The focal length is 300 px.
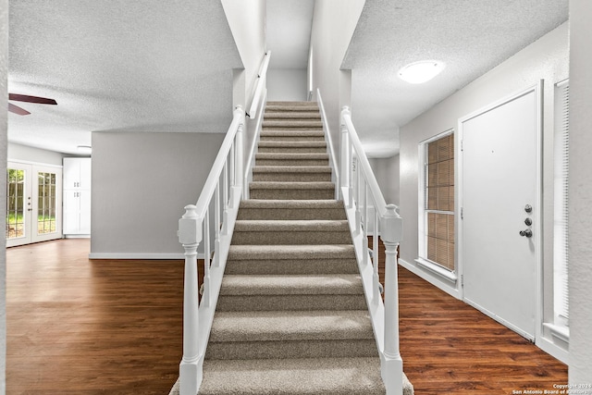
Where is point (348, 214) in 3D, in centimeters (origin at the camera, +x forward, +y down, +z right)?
(258, 14, 45)

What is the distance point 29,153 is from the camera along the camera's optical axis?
6891mm

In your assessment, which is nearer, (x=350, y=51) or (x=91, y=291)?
(x=350, y=51)

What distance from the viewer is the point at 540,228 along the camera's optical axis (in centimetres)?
223

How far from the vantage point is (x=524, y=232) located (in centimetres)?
236

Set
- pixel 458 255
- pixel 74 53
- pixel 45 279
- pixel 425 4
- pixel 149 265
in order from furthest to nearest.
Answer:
pixel 149 265
pixel 45 279
pixel 458 255
pixel 74 53
pixel 425 4

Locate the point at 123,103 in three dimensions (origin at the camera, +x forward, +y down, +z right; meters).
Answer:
(3.94, -1.23, -2.25)

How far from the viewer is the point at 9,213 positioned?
6.62 meters

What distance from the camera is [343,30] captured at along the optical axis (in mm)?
2785

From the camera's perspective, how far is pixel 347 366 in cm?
166

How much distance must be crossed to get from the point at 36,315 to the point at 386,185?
8056 millimetres

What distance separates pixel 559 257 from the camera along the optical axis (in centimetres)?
213

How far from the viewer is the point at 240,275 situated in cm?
221

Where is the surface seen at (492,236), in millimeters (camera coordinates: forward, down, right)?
(2768, 356, 1801)

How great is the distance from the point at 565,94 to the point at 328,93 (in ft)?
7.74

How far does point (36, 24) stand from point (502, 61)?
3.62m

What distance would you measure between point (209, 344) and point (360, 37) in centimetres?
235

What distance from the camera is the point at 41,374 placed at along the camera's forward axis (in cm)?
195

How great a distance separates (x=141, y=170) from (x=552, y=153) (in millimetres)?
5711

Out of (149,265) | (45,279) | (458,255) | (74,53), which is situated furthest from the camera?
(149,265)

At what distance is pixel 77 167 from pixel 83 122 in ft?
12.8

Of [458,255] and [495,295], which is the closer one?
[495,295]

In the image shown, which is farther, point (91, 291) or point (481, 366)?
point (91, 291)
